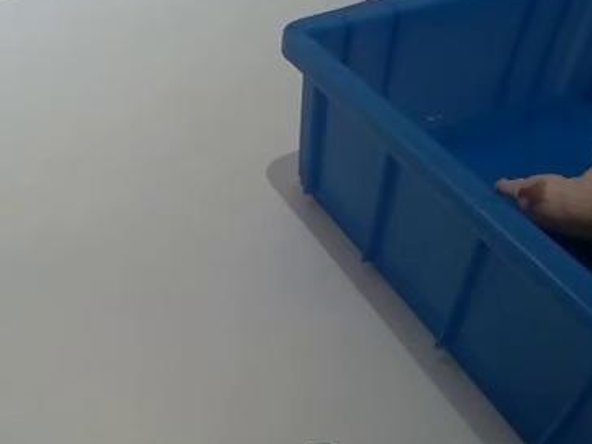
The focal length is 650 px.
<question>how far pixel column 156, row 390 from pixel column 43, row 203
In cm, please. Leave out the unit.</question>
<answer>10.5</answer>
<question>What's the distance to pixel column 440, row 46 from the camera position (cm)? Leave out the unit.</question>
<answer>28.1</answer>
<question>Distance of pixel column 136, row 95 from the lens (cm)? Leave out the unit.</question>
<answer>33.2</answer>
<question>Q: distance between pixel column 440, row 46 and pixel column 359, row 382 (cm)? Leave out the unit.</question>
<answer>14.5</answer>
